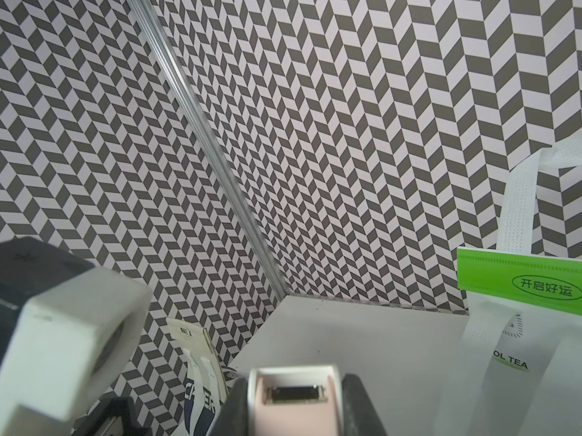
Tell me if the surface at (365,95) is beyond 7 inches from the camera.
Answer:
yes
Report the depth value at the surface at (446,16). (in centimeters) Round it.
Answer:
I'd estimate 37 centimeters.
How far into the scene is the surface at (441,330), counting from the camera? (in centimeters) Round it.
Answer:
Depth: 53 centimeters.
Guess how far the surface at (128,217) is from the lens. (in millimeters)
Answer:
Looks like 597 millimeters.
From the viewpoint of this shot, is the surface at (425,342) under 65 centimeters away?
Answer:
yes
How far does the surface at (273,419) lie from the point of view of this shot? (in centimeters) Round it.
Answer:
I'd estimate 7 centimeters.
